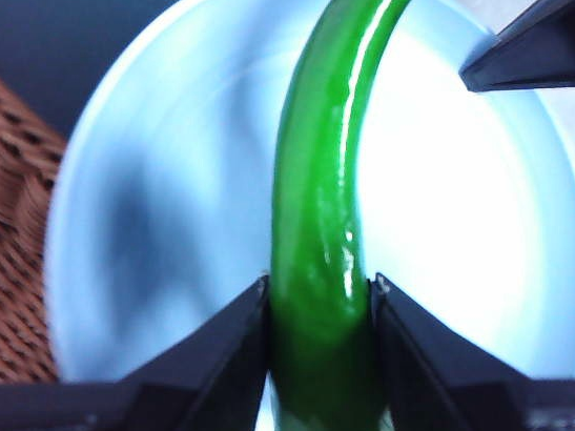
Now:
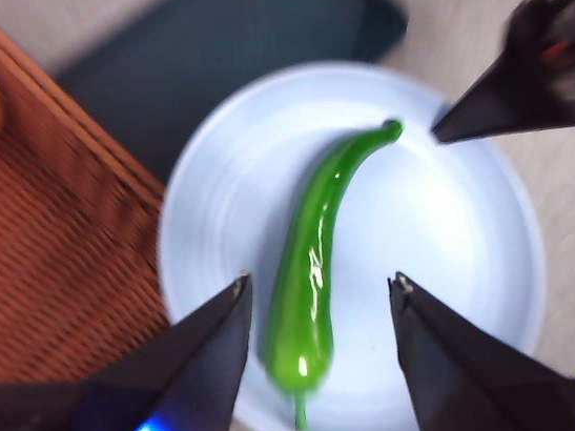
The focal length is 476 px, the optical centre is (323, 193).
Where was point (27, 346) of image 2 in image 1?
out of view
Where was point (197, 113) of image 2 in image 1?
[127, 35]
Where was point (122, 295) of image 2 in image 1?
[19, 304]
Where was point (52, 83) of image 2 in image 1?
out of view
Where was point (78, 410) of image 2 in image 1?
on the gripper
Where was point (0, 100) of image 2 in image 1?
out of view
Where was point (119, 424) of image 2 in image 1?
on the gripper
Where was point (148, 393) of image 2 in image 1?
on the gripper
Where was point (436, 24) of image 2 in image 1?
out of view
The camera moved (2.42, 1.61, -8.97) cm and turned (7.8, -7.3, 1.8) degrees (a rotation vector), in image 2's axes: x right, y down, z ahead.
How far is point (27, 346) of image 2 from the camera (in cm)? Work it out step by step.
In image 1: out of view, so can't triangulate
Estimated depth ~ 28.8 cm
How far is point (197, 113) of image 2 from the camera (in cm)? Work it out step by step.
In image 1: (127, 35)
Lens distortion: small
Corrected for the turn = (127, 35) rotated by (-7.8, 7.3, -1.8) degrees = (196, 114)
Disparity in x = 196 - 197 = -1 px, too small to triangulate
Estimated depth ~ 36.1 cm
